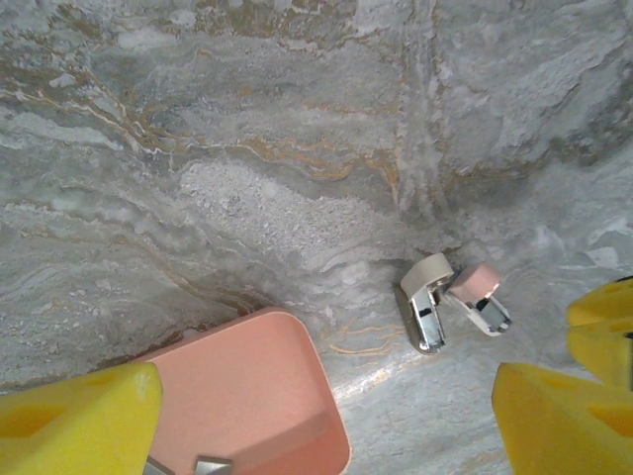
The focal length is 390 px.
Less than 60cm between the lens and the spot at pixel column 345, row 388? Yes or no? yes
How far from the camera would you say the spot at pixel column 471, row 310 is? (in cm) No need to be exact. 32cm
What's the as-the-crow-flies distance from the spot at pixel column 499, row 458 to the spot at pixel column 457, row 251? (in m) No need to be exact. 0.19m
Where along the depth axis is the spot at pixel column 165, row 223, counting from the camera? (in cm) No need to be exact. 28cm
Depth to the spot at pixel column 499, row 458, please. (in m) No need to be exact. 0.35m
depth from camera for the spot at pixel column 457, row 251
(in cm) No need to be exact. 32cm
